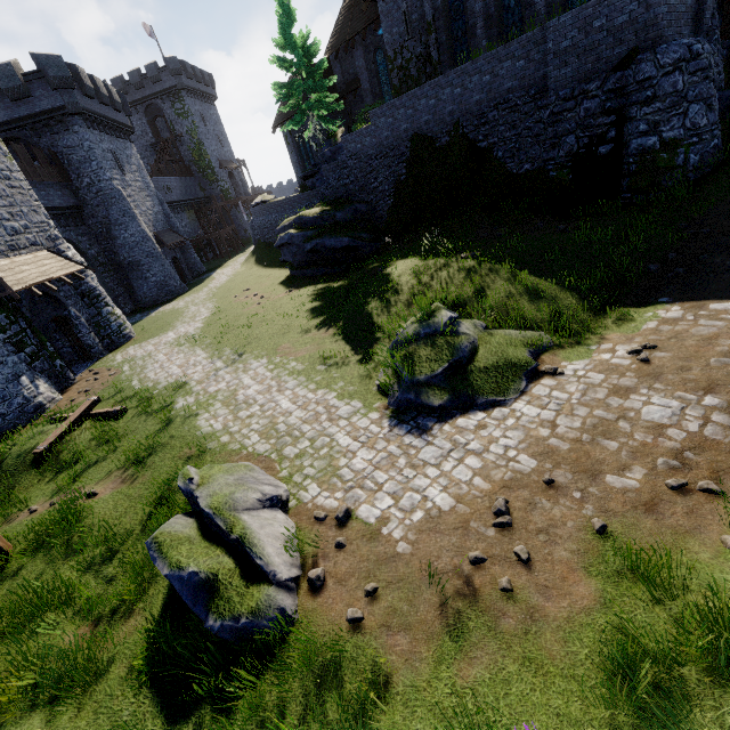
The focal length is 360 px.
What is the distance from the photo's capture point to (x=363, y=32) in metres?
26.3

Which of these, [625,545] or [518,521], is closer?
[625,545]

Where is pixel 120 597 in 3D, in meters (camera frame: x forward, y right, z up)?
(5.96, -4.00, -3.79)

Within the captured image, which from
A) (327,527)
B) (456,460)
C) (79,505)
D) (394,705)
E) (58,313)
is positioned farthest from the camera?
(58,313)

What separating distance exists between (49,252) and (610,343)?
80.7 ft

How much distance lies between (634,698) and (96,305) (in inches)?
1018

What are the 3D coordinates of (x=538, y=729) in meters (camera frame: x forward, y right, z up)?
(3.33, 1.59, -3.32)

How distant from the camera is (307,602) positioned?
5102 millimetres

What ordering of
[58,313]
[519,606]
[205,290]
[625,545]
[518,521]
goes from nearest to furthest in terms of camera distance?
1. [519,606]
2. [625,545]
3. [518,521]
4. [58,313]
5. [205,290]

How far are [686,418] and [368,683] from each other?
20.4ft

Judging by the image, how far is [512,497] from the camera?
5.74 meters

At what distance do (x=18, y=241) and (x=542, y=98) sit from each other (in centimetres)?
2380

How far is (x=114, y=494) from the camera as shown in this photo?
843 centimetres

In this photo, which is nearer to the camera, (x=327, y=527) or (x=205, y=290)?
(x=327, y=527)

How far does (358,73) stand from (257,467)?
3270 centimetres

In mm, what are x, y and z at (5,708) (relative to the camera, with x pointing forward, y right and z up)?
(4617, -4552, -4350)

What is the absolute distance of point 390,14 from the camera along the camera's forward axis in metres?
21.8

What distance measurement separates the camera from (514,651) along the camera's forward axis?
403 centimetres

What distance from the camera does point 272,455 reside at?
8305mm

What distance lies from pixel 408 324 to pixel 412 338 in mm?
846

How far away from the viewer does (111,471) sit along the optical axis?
948 cm

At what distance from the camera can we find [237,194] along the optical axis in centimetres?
5888

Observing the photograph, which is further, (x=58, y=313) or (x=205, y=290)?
(x=205, y=290)
